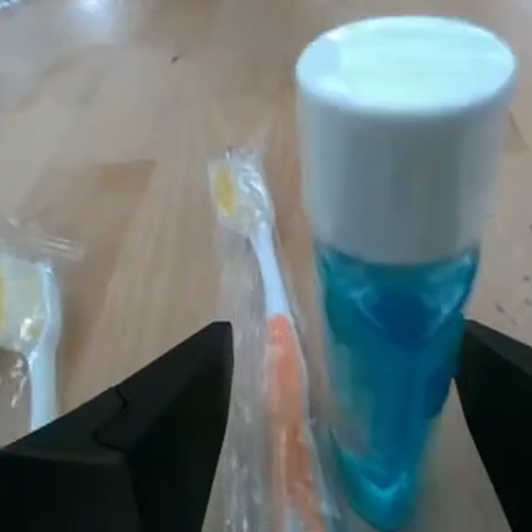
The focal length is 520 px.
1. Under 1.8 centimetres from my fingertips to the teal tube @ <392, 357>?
No.
